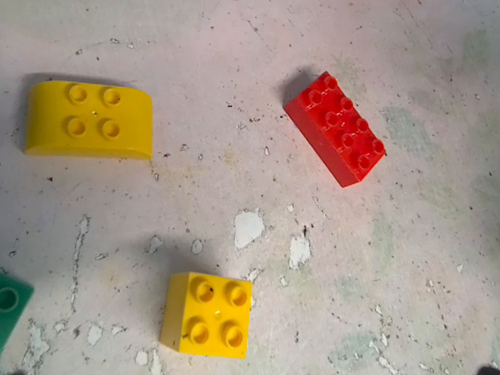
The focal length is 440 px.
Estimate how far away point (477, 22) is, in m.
0.397
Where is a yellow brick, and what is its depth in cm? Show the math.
Location: (87, 119)
Endpoints: (88, 155), (90, 83)
Span in pixels = √((90 − 88)² + (155 − 83)²) = 72 px
Physical span ≈ 3.4 cm
Distance = focal length × physical span ÷ span in pixels = 440 × 3.4 ÷ 72 = 20.8 cm
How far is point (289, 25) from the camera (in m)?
0.313
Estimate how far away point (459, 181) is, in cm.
33.4
